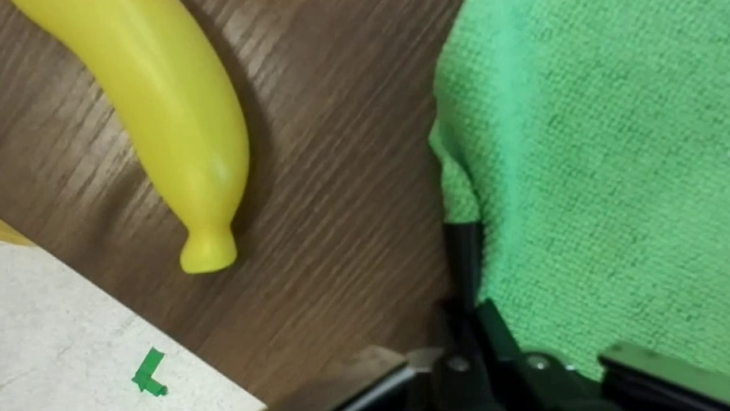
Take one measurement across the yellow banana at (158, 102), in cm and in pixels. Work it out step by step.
True size ~ 3.1 cm
Endpoints: (123, 125), (221, 62)
Size in the image = sqrt((221 - 123)**2 + (125 - 62)**2) = 117 px
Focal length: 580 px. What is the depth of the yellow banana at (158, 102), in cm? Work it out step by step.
Depth = focal length * true size / size in the image = 580 * 3.1 / 117 = 15.4 cm
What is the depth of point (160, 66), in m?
0.15
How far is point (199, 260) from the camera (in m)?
0.17
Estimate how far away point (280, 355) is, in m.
0.19
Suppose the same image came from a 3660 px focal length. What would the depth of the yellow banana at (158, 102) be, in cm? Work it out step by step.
Depth = focal length * true size / size in the image = 3660 * 3.1 / 117 = 97.0 cm
